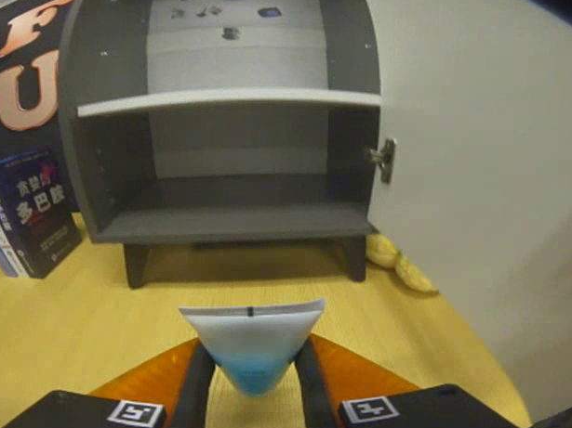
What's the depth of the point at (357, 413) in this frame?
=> approximately 2.4 inches
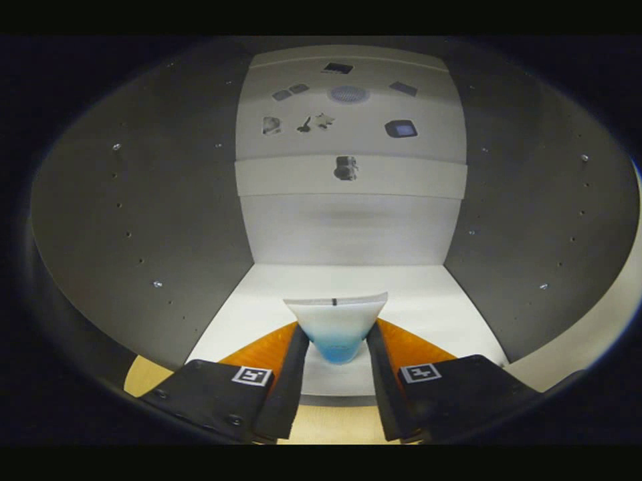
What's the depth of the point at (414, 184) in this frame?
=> approximately 10.3 inches
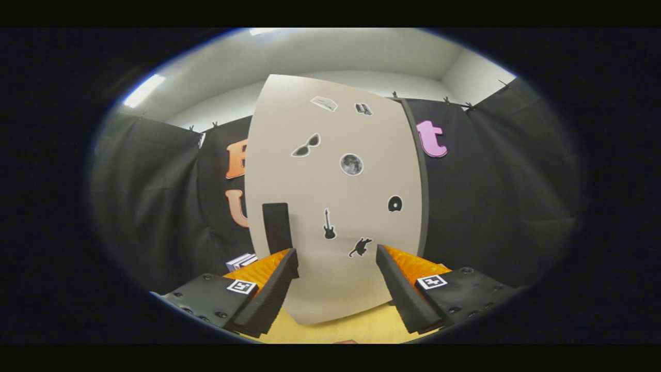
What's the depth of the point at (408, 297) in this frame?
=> approximately 2.7 inches
